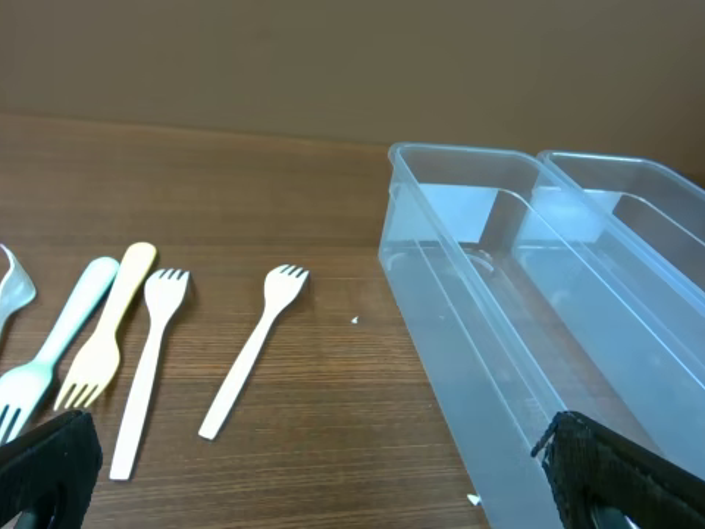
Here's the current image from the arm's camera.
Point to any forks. [107, 353]
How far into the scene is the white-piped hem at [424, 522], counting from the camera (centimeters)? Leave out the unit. White-piped hem not visible
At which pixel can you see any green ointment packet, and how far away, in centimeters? Not in view
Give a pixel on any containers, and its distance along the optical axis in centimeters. [547, 324], 38.7 centimetres
